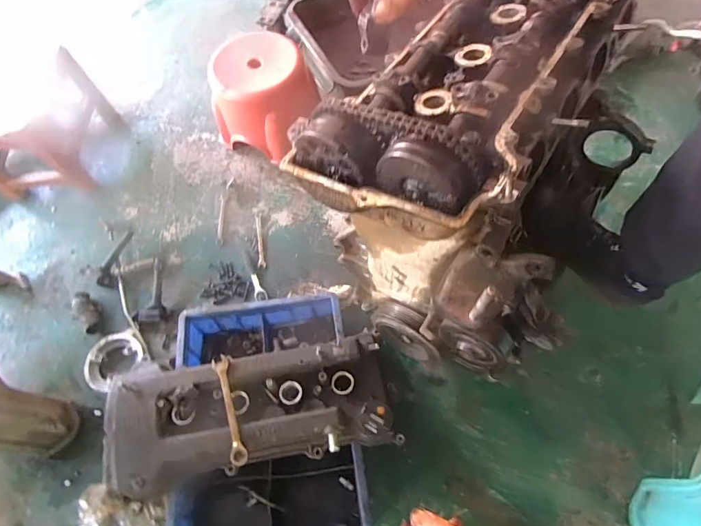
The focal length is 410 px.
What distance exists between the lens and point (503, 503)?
718mm

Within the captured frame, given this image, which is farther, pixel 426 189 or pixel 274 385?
pixel 274 385

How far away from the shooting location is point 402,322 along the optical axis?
60.4cm

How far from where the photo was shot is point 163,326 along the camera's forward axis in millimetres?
913

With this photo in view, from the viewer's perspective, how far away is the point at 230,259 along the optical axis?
979mm

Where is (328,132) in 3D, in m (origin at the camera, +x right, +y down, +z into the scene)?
(-0.021, -0.122, 0.392)

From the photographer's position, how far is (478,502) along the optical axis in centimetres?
72.2

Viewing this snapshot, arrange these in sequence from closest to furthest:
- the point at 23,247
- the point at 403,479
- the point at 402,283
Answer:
1. the point at 402,283
2. the point at 403,479
3. the point at 23,247

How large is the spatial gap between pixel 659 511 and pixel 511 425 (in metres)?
0.24

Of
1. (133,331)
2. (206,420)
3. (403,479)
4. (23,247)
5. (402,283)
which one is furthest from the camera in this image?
(23,247)

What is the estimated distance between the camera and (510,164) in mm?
367

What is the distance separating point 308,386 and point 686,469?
26.99 inches

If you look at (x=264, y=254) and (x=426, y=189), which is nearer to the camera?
(x=426, y=189)

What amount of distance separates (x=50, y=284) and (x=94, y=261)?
112mm

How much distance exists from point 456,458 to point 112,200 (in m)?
1.01

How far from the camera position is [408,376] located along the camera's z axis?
0.82 metres

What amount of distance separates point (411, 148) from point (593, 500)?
0.74 metres

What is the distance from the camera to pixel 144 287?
927 millimetres

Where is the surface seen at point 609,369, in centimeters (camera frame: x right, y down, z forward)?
(51.3, 21.2, 79.9)

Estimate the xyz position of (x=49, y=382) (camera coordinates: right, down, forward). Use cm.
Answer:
(-61.3, 24.4, 83.4)

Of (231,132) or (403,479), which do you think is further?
(231,132)

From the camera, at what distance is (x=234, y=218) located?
3.362ft

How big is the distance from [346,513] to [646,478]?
0.53m
